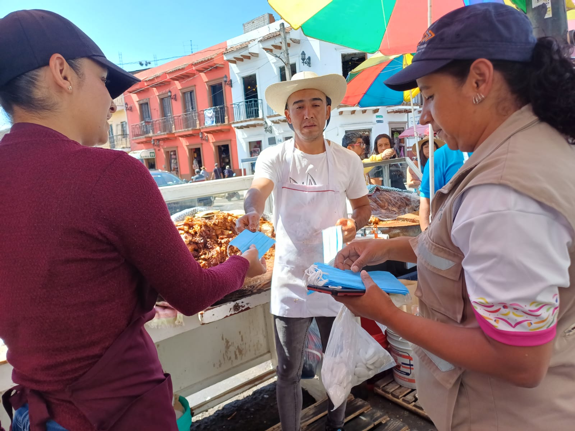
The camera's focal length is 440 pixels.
Tell me how long the straw cowboy hat seen at 304,83 is, end to end. Tell me briefly.
around 0.33 metres
Which of the white plastic bucket seen at 402,360 and the light blue face mask seen at 352,279 is the camera farther from? Tell me briefly.
The white plastic bucket is further away.
